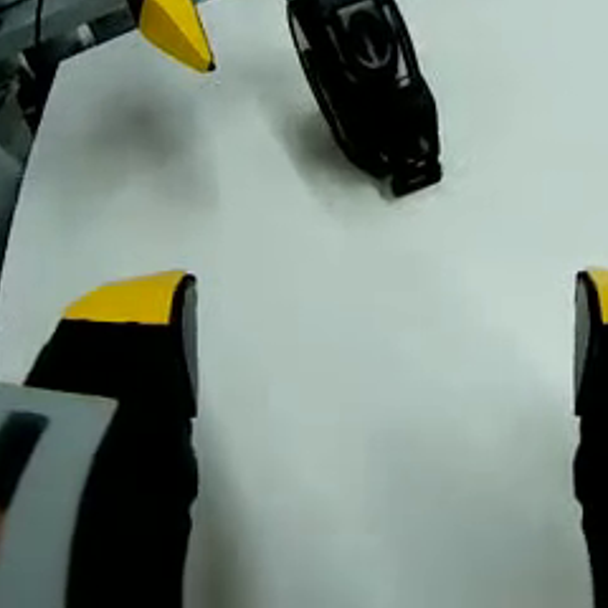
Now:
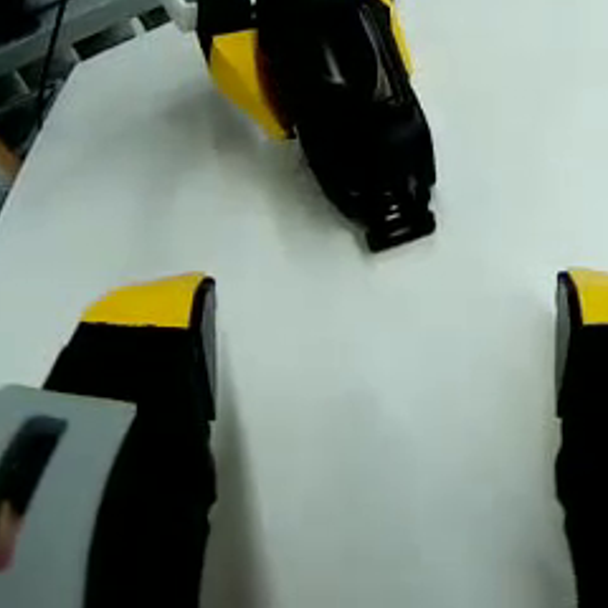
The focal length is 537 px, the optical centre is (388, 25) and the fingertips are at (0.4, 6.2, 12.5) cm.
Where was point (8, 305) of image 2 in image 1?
[35, 290]
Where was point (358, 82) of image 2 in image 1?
[388, 66]
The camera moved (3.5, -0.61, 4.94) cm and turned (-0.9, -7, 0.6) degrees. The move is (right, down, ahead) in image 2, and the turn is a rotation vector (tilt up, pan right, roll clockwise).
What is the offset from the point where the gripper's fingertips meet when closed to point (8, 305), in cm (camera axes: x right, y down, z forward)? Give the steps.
In image 1: (35, 290)
Lens distortion: too large to triangulate
Depth by eye ≈ 17.4 cm
Right of the camera ≈ -17.3 cm
Down from the camera ≈ 12.8 cm
Offset = (right, down, depth) − fingertips = (-17.3, 12.8, 17.4) − (0.4, 6.2, 12.5) = (-17.7, 6.6, 4.9) cm
Between the fingers? no
